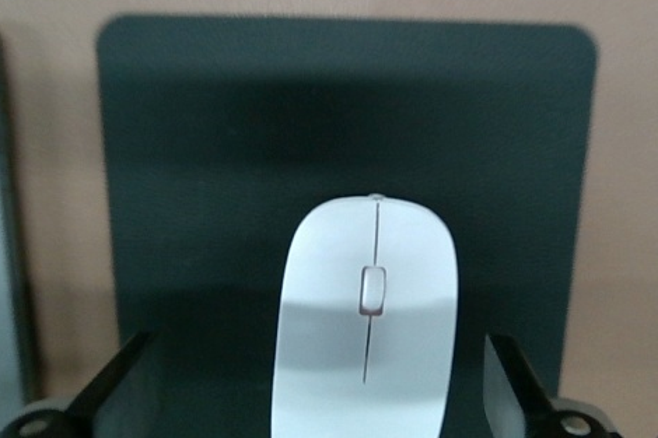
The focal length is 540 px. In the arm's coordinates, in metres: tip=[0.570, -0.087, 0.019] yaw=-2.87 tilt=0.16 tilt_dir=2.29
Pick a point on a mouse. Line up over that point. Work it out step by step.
Mouse: at (366, 329)
Spot straight below the gripper: (325, 319)
Gap right in the image ≈ 0.013 m
Gap up in the image ≈ -0.004 m
Image right, in the arm's axes = (cos(yaw), sin(yaw)) = (cos(-2.87), sin(-2.87)) = (-0.963, -0.268)
Image up, in the arm's axes = (-sin(yaw), cos(yaw)) = (0.268, -0.963)
Move = gap right * image right + gap up * image up = 0.013 * (-0.963, -0.268) + (-0.004) * (0.268, -0.963) = (-0.014, 0.000) m
Goal = tip + move = (0.570, -0.087) + (-0.014, 0.000) = (0.556, -0.087) m
Distance to move = sqrt((-0.014)^2 + 0.000^2) = 0.014 m
Lined up before the move (within 0.02 m)? 0.014 < 0.02, so yes
